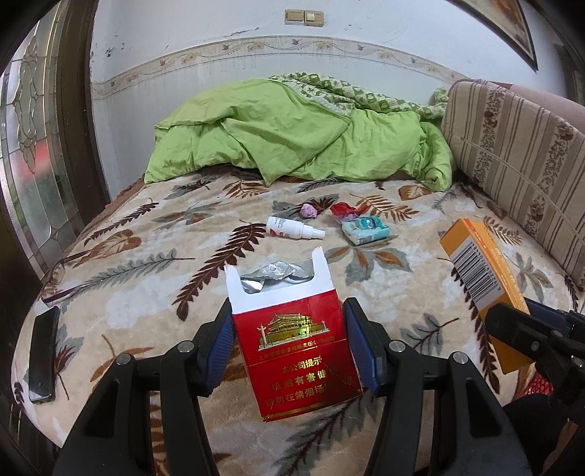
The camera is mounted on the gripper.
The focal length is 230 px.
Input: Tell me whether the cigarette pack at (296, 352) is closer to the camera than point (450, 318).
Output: Yep.
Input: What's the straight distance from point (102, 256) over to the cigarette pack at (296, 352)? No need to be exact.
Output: 17 inches.
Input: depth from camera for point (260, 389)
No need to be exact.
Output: 4 inches.
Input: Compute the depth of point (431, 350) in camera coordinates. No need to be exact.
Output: 7 inches.
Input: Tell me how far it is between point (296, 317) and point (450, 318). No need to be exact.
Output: 9 inches.
